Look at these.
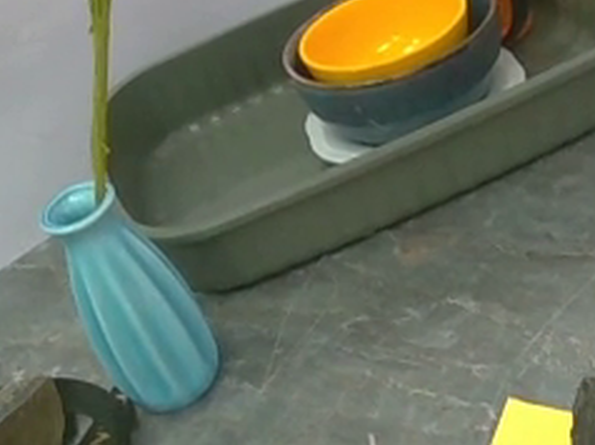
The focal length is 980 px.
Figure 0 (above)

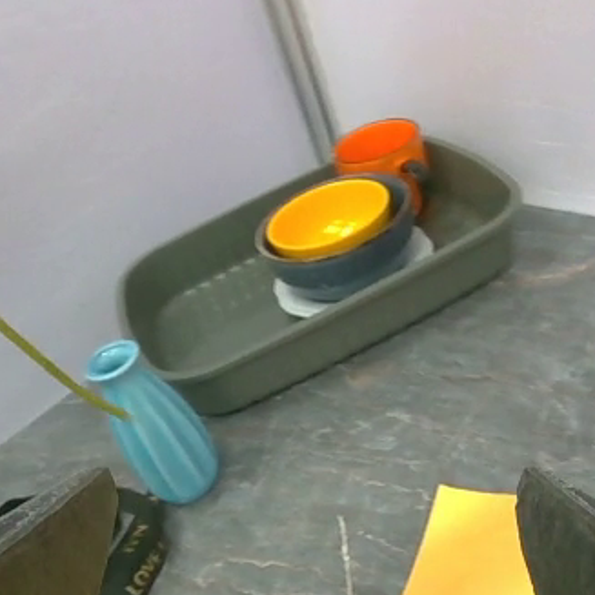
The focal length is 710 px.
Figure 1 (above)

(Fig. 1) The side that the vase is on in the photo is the left.
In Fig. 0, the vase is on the left.
